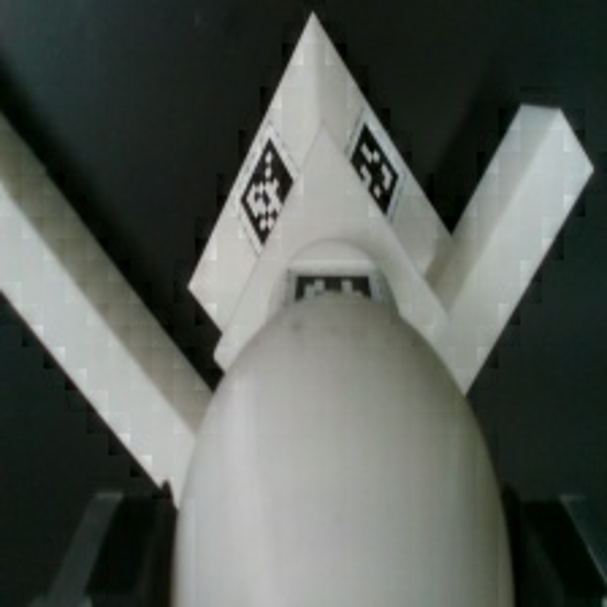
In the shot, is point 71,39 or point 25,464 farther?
point 25,464

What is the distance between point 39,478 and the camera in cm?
21.5

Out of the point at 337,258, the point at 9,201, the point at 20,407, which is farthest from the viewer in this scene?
the point at 20,407

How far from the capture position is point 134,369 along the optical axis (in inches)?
6.94

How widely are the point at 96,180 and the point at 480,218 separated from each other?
0.557 feet

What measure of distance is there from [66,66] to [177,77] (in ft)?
0.15

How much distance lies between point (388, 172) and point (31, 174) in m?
0.15

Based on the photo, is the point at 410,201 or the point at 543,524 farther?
the point at 410,201

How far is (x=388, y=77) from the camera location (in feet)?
0.62

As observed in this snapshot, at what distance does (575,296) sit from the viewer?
8.23 inches

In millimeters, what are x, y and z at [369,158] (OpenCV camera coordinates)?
(27, -34, 185)

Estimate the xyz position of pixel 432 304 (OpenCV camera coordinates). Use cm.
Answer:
(4.1, 0.1, 14.2)

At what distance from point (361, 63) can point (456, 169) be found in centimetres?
5.2

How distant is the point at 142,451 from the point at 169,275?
47 millimetres

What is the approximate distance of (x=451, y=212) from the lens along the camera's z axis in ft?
0.66

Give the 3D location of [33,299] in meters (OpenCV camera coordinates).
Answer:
(-0.108, 0.000, 0.170)

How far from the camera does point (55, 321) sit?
0.17 meters

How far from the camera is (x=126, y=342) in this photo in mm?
177

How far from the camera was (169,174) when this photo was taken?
194 mm

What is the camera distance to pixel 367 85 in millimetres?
190

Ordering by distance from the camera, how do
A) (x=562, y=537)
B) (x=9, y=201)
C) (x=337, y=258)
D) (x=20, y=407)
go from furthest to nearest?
(x=20, y=407) > (x=9, y=201) > (x=337, y=258) > (x=562, y=537)

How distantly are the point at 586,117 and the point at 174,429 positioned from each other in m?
0.20
